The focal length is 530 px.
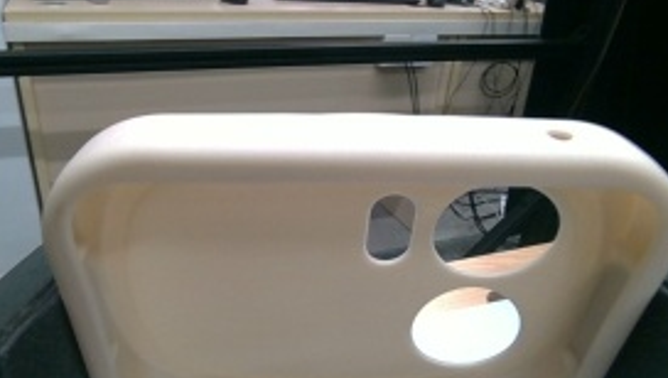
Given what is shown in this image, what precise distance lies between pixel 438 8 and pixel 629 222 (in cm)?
169.6

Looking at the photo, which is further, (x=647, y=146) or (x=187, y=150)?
(x=647, y=146)

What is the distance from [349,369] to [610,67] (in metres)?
1.554

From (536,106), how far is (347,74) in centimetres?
52.5

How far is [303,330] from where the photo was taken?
79 mm

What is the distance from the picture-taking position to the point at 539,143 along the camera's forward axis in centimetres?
6.5

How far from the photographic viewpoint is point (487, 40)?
1.310 m

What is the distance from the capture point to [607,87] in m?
1.459

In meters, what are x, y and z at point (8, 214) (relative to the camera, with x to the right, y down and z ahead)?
(-0.825, 0.064, 1.273)

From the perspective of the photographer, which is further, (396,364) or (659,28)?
(659,28)

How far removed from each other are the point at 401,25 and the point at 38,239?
3.780 ft

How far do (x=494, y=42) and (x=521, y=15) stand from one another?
499 millimetres

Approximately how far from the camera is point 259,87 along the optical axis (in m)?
1.459

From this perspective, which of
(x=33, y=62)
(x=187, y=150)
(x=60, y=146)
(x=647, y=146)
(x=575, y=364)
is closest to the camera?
(x=187, y=150)

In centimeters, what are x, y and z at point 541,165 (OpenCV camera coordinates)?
(2.4, -0.3, 6.4)

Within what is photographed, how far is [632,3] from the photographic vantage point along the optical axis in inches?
53.88

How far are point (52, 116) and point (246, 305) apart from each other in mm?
1379

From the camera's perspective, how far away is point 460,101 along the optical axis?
1.772 m

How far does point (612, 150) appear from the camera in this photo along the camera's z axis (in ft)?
0.216

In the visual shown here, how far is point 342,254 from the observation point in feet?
0.244

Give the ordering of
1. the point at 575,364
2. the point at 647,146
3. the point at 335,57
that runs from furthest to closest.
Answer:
1. the point at 647,146
2. the point at 335,57
3. the point at 575,364

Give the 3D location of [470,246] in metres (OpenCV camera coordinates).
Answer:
(0.471, 0.205, 1.908)
